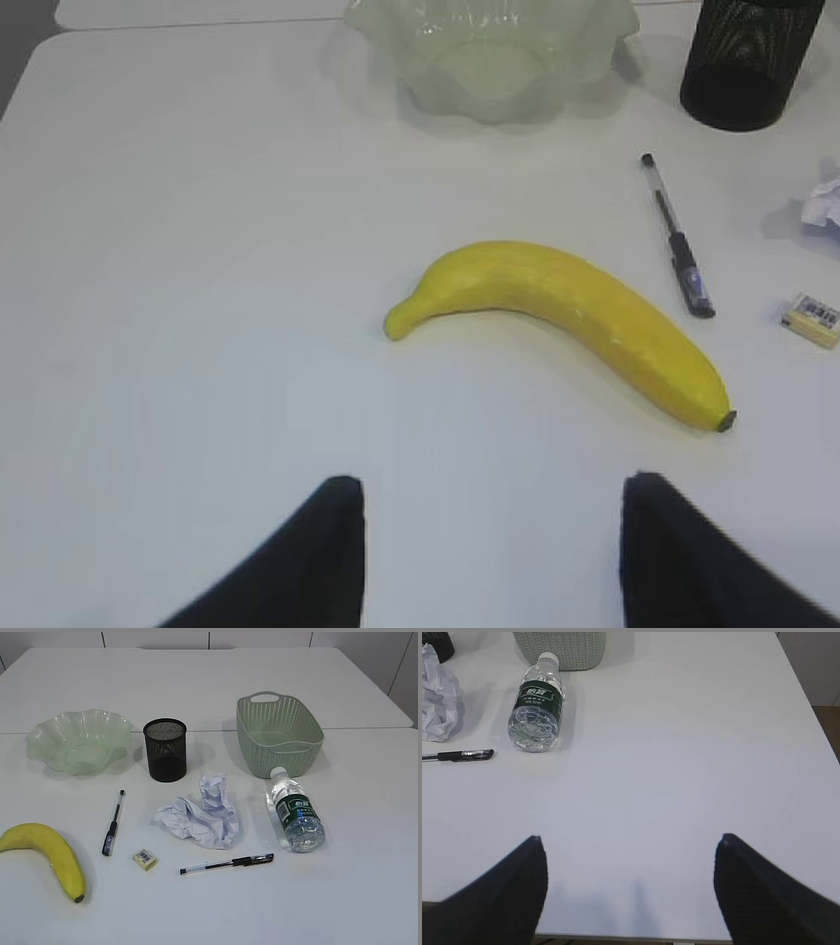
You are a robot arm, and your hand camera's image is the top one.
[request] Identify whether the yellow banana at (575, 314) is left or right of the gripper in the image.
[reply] Right.
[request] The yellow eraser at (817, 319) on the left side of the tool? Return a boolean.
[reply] False
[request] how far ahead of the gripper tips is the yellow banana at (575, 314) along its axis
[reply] 28.4 centimeters.
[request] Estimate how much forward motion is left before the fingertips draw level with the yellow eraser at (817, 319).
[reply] 30.2 centimeters.
